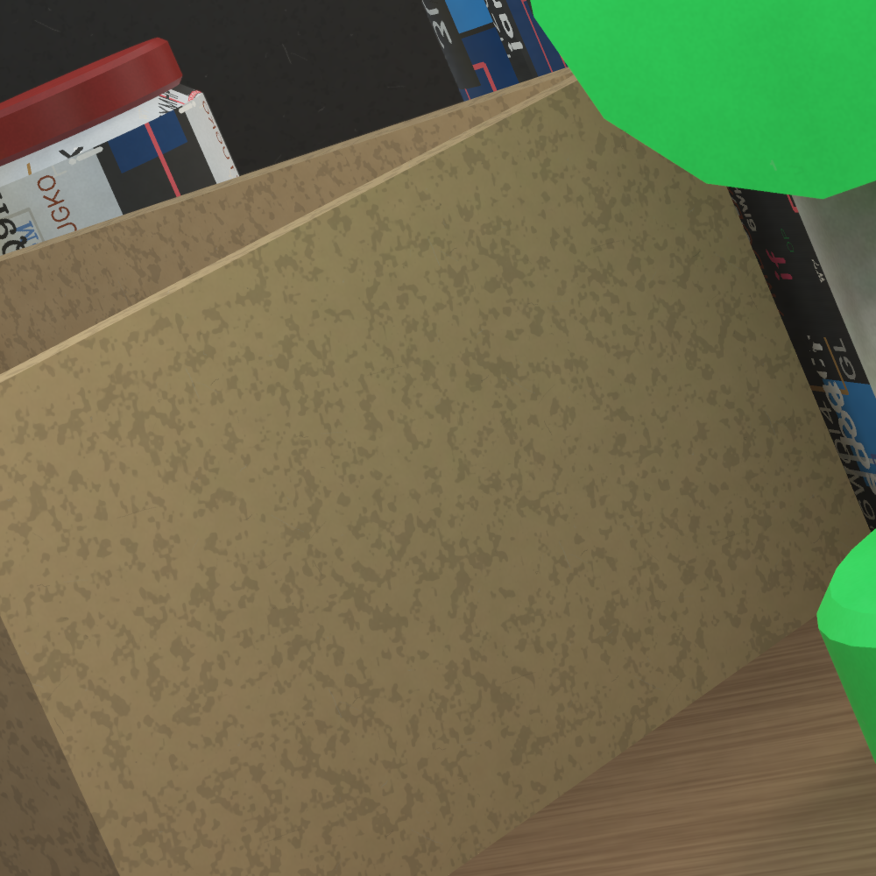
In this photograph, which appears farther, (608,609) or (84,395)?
(608,609)

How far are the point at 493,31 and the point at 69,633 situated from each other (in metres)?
0.33

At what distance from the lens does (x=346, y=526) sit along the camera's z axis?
0.68 m

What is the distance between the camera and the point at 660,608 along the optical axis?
2.390 feet

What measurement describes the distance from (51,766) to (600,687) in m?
0.12

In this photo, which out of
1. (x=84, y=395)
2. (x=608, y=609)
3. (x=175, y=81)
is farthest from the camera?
(x=175, y=81)

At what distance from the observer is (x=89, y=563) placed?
645 mm

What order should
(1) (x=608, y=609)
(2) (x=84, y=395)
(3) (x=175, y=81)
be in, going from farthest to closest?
(3) (x=175, y=81) > (1) (x=608, y=609) > (2) (x=84, y=395)

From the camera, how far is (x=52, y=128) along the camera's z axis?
1.06 m

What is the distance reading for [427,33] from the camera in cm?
365.3

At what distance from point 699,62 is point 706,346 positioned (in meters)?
0.18

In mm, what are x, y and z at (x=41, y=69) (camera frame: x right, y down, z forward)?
(-390, -362, 3632)

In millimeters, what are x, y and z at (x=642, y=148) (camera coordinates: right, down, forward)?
(41, -58, 743)

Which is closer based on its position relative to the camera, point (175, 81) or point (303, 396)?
point (303, 396)

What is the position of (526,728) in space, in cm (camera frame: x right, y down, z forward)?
(1.7, 5.5, 70.3)

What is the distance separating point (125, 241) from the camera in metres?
0.89

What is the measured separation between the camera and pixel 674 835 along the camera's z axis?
65.0cm

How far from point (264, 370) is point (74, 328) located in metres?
0.25

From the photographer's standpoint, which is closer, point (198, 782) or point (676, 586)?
point (198, 782)

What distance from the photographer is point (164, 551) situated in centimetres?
65.6

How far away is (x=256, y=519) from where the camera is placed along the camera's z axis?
669 millimetres
